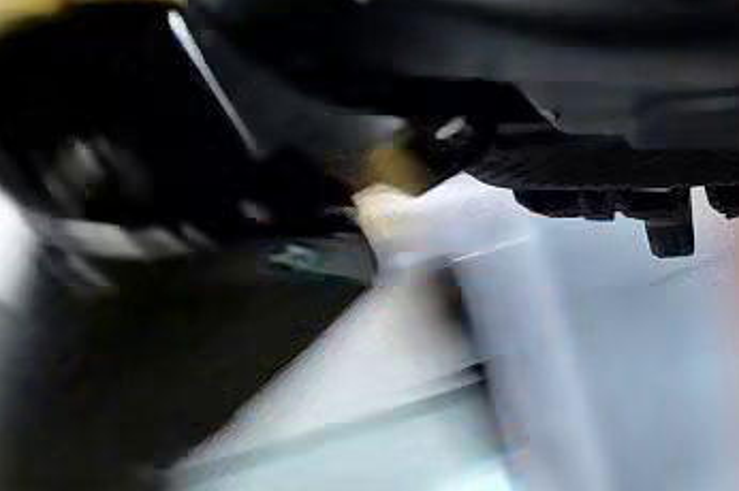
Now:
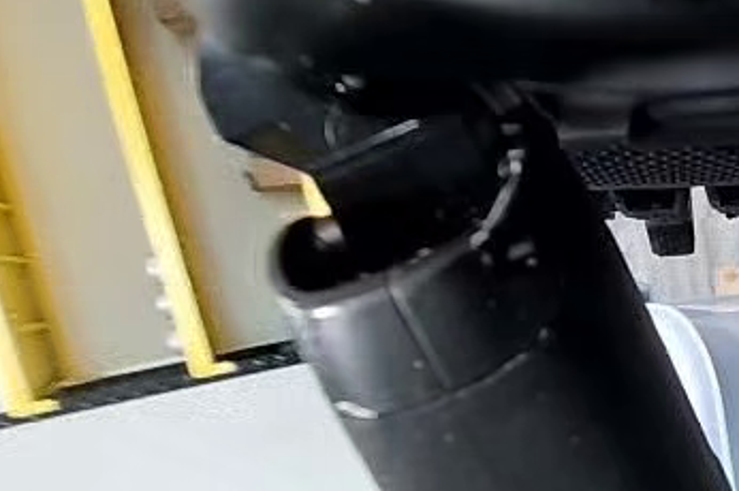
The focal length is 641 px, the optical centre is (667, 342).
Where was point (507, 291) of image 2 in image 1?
moved
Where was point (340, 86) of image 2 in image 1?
on the gripper
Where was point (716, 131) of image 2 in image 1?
on the gripper
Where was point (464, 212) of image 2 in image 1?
moved
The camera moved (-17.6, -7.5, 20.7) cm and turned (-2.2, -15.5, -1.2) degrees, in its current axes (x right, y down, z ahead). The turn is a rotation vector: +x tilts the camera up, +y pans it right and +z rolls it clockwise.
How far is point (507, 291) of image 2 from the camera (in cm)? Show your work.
Match in image 1: it moved, so can't triangulate
Depth by eye: about 6.2 cm
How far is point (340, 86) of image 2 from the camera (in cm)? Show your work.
Match in image 1: it moves with the camera, so can't triangulate
Depth by eye: about 5.8 cm
